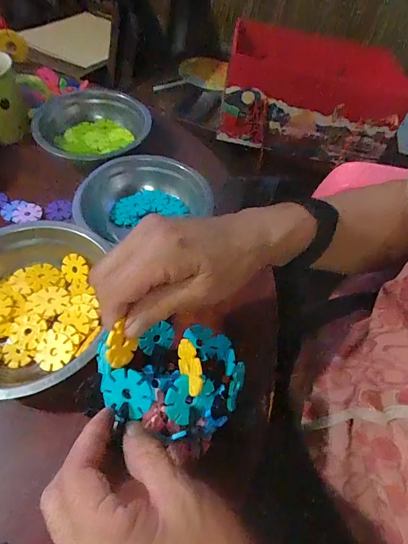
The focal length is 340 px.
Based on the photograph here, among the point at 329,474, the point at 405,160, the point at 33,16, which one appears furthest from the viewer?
the point at 33,16

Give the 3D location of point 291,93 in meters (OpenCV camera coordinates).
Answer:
(0.181, -0.370, 0.706)

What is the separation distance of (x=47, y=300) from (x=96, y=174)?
150mm

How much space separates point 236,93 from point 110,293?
0.628 metres

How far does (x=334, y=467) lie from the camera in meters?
0.307

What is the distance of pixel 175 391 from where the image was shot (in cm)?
19.9

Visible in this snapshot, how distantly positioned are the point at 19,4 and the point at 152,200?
1228 mm

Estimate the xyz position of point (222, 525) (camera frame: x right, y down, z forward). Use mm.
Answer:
(9, 121, 162)

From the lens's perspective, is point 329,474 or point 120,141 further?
point 120,141

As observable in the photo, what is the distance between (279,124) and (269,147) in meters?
0.057

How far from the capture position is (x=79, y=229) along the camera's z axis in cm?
33.3

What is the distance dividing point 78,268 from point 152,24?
0.801 metres

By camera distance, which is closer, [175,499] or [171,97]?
[175,499]

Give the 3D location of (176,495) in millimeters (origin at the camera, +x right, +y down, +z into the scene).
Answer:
(-13, 109, 165)

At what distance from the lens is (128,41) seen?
3.092 ft

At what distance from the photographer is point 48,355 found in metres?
0.296

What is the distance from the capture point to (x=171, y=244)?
0.188 meters

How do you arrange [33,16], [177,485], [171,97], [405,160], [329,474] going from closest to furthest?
[177,485], [329,474], [405,160], [171,97], [33,16]

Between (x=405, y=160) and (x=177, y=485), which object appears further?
(x=405, y=160)

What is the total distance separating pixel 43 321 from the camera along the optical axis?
313mm

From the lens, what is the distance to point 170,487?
0.169 metres

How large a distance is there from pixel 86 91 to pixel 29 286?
29.7 centimetres

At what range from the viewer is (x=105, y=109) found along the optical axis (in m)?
0.472
